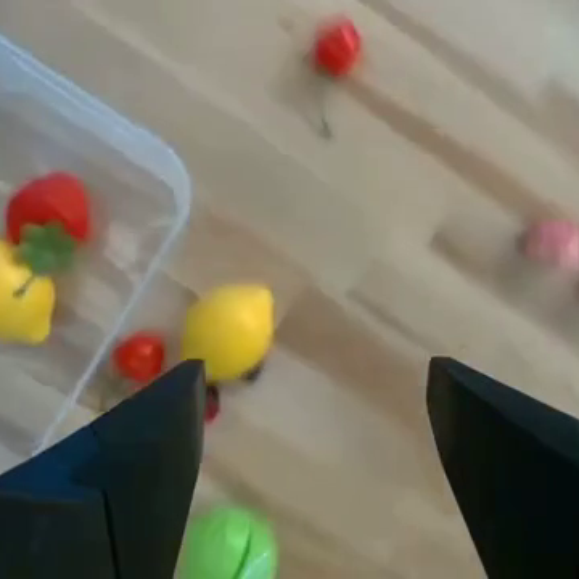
The gap from the gripper tips to the green cap near [47, 250] is around 19.9 centimetres.
